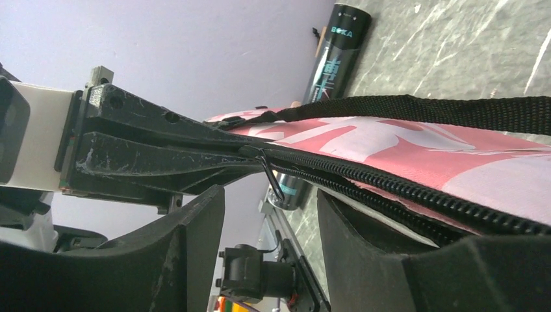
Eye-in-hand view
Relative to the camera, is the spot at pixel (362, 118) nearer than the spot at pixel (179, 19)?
Yes.
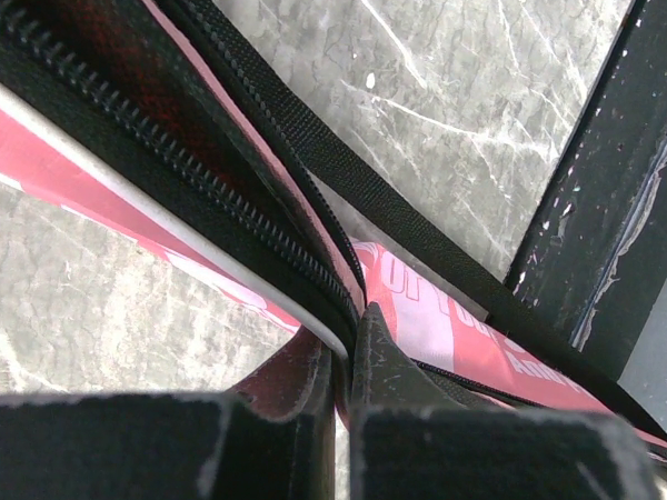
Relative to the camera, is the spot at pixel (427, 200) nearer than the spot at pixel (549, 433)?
No.
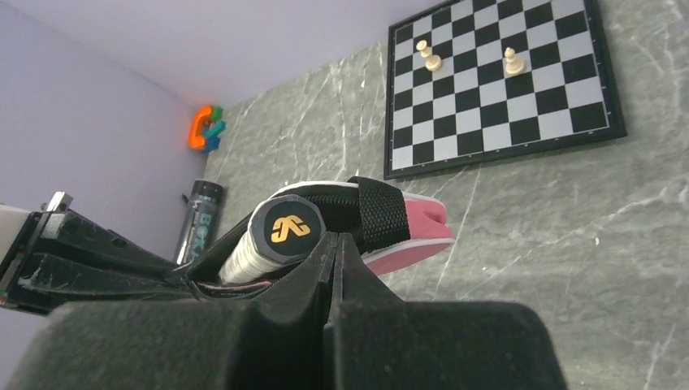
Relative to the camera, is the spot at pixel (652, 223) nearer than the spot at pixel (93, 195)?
Yes.
